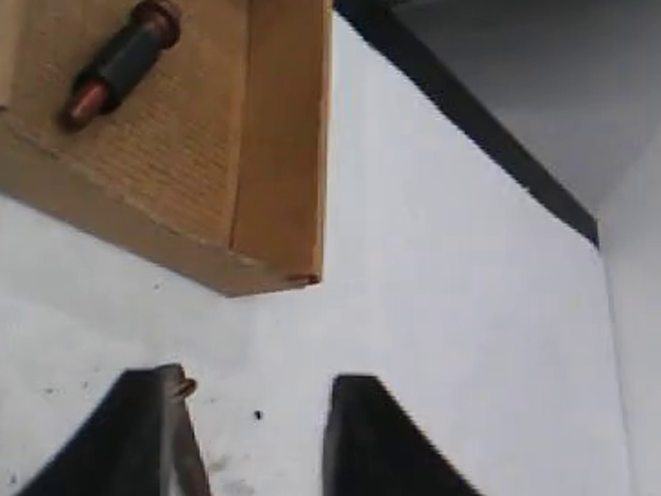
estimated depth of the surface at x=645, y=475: 727 mm
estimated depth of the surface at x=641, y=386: 749 mm
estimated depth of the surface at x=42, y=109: 289 mm
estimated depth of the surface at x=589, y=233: 777 mm
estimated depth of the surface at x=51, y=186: 262 mm
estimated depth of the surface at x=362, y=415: 104 mm
